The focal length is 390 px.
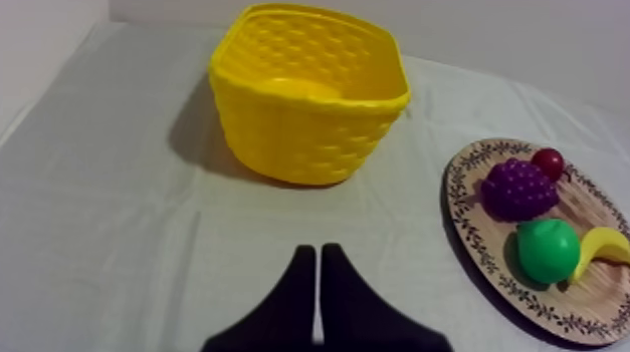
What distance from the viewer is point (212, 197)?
371 millimetres

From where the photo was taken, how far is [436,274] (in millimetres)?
351

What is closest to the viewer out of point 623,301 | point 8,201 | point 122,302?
point 122,302

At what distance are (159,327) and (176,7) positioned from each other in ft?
1.850

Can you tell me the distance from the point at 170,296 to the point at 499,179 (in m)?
0.357

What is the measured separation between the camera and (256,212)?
1.206 feet

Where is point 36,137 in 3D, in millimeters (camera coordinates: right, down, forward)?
(-337, -47, 381)

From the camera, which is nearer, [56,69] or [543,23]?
[56,69]

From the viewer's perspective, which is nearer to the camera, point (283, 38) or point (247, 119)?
point (247, 119)

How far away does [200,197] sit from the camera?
1.206 feet

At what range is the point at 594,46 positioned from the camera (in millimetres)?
665

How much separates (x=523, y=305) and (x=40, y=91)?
2.131 feet

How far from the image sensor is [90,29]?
1.862 feet

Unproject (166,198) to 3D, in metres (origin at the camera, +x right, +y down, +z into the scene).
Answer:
(-0.144, 0.021, 0.358)

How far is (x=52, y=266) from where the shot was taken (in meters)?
0.277

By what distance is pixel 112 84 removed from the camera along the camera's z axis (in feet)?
1.566

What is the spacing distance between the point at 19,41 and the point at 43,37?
0.060 metres

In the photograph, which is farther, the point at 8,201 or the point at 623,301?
the point at 623,301

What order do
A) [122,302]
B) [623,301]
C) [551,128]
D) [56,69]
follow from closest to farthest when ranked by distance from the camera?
[122,302] → [623,301] → [56,69] → [551,128]

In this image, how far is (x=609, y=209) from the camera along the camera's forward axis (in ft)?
1.517

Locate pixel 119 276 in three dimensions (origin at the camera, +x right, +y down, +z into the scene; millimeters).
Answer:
(-164, 84, 288)

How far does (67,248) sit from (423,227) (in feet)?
1.145

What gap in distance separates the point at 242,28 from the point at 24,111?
0.313 metres
